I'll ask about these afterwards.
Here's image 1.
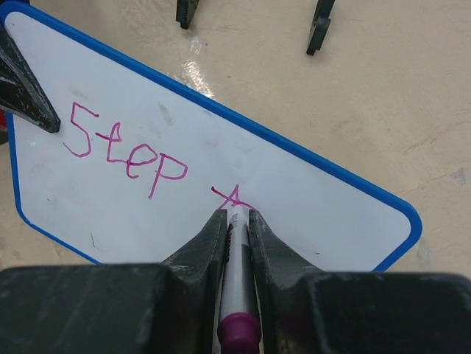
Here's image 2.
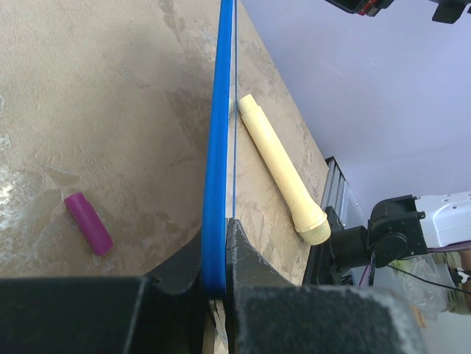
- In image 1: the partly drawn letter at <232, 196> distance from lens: 199mm
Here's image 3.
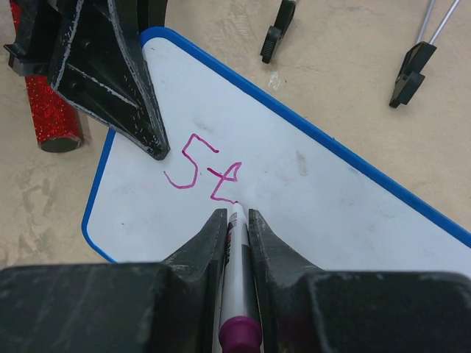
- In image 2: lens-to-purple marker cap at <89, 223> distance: 178mm
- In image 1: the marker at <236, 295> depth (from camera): 86mm
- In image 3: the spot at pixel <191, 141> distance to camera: 193mm
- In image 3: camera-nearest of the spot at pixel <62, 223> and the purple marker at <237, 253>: the purple marker at <237, 253>
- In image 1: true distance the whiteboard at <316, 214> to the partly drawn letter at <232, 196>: 57mm
